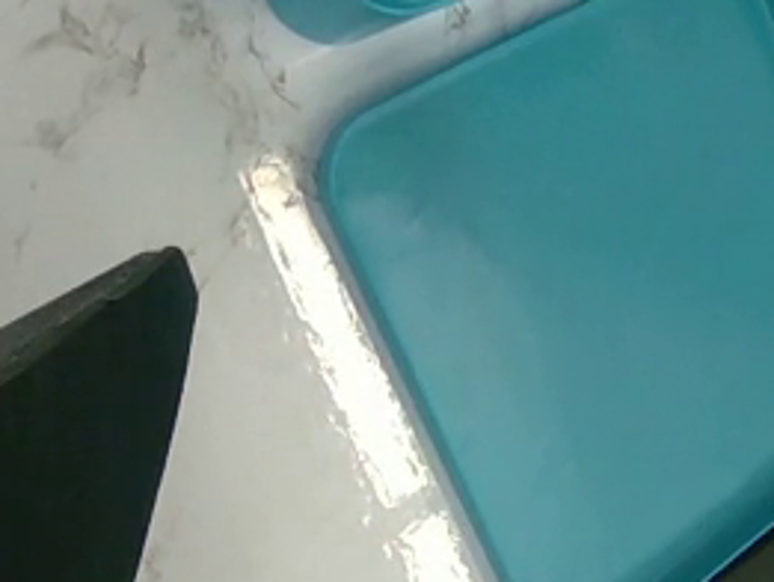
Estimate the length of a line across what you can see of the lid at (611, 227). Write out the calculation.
Actual span: about 18.9 cm
Endpoints: (522, 34), (755, 538)
Apparent span = sqrt((755 - 522)^2 + (538 - 34)^2) = 555 px
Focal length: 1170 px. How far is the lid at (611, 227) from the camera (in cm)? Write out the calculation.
Depth = focal length * actual span / apparent span = 1170 * 18.9 / 555 = 39.8 cm
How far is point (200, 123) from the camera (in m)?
0.323
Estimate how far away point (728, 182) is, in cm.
41.0
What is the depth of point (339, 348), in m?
0.337
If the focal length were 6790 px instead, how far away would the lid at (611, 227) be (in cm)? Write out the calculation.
Depth = focal length * actual span / apparent span = 6790 * 18.9 / 555 = 231.2 cm
